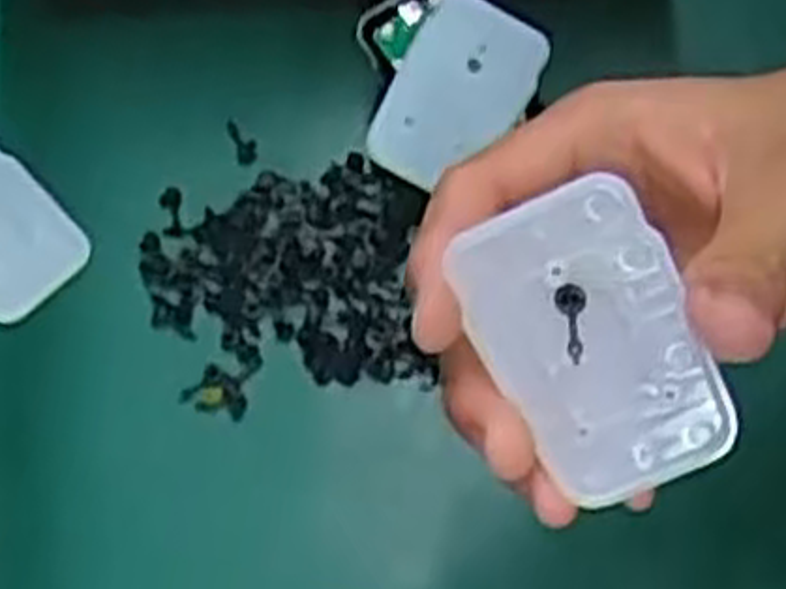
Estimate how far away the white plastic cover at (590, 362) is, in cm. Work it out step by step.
Edges: (526, 201), (657, 488)
True size ≈ 6.7 cm
Size in pixels = sqrt((657 - 526)^2 + (488 - 201)^2) = 315 px
Focal length ≈ 1480 px
Depth = focal length * true size / size in pixels = 1480 * 6.7 / 315 = 31.5 cm
